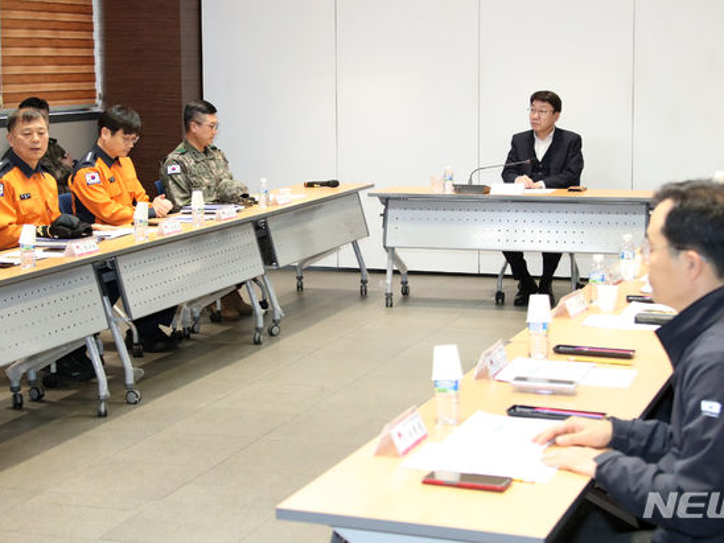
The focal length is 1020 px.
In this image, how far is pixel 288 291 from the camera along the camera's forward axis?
25.9 ft

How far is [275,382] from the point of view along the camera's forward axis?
212 inches

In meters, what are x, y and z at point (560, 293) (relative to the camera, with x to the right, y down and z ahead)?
(1.50, 0.17, 7.68)

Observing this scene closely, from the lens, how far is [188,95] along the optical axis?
869cm

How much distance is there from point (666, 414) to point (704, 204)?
4.56ft

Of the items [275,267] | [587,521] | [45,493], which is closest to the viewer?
[587,521]

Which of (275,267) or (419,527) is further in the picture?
(275,267)

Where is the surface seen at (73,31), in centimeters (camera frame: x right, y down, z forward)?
(-239, -199, 843)

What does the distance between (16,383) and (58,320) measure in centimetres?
54

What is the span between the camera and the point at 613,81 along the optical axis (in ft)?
25.5

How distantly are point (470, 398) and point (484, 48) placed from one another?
581cm

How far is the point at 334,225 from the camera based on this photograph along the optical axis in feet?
24.1

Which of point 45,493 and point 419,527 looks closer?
point 419,527

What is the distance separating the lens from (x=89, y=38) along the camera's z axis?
865 cm

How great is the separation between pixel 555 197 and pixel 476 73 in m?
1.84

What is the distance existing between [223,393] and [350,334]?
137 centimetres

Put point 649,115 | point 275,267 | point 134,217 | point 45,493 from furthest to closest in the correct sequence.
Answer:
point 649,115 > point 275,267 > point 134,217 > point 45,493

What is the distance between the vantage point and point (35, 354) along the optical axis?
15.2 ft

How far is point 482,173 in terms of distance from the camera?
820 cm

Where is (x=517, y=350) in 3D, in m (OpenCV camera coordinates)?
(0.48, 0.25, 3.16)

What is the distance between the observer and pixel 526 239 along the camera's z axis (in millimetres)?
6882

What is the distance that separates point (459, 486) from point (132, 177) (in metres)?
4.59

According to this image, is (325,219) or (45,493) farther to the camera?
(325,219)
